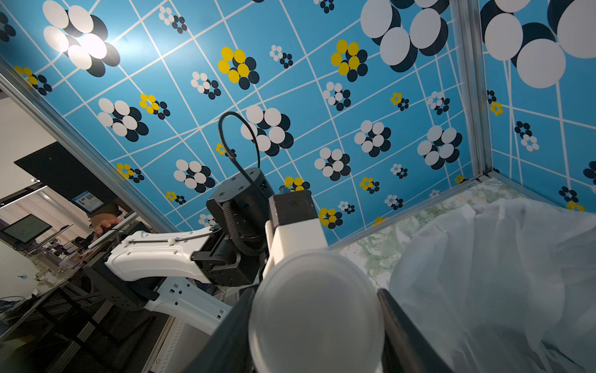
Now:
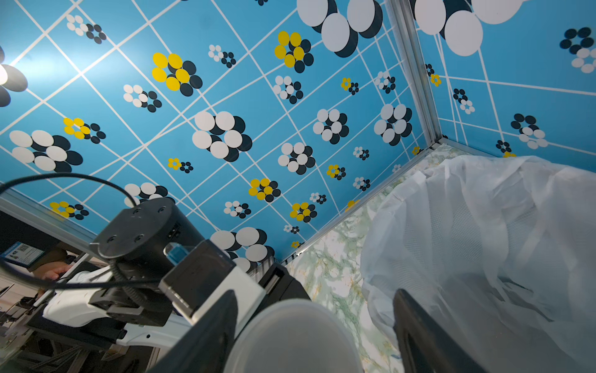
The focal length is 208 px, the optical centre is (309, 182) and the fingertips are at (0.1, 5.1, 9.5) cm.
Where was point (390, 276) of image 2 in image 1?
[418, 308]
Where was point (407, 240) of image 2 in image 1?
[441, 274]
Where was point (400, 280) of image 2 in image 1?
[427, 314]
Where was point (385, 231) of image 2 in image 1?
[421, 260]
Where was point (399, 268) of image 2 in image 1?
[428, 302]
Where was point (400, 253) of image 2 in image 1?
[432, 286]
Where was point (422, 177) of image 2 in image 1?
[471, 212]
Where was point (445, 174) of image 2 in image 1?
[499, 215]
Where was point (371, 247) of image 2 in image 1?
[404, 273]
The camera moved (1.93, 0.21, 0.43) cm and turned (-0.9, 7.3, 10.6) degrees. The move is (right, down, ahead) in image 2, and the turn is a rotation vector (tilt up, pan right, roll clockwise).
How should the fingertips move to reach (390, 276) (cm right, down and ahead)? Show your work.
Same point in image 1: (418, 308)
Lens distortion: small, but non-square pixels can throw off triangulation
Depth ≈ 28.4 cm
Right of the camera ≈ 11.1 cm
Down from the camera ≈ 12.0 cm
Offset = (right, down, depth) - fingertips = (11.1, 12.0, 28.4) - (0.1, 5.1, 9.5) = (11.0, 6.9, 18.9) cm
Would the fingertips close on that exact spot? no
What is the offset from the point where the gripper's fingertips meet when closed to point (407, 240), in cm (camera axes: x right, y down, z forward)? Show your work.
Same point in image 1: (441, 274)
Lens distortion: small
With the camera's turn undone = (441, 274) rotated by (0.9, -7.3, -10.6) degrees = (419, 242)
Parallax in x = 419 - 407 = 12 px
Pixels from centre = 419 - 309 = 110 px
Depth = (focal length · move right - pixels from centre · move ahead) / parallax = (208 · 1.93 - 110 · 0.43) / 12 = (401.44 - 47.3) / 12 = 354.14 / 12 = 29.5 cm
Right of the camera ≈ 13.8 cm
Down from the camera ≈ 7.6 cm
Offset = (right, down, depth) - fingertips = (13.8, 7.6, 29.5) - (0.1, 5.1, 9.5) = (13.7, 2.5, 20.0) cm
Would the fingertips close on that exact spot? no
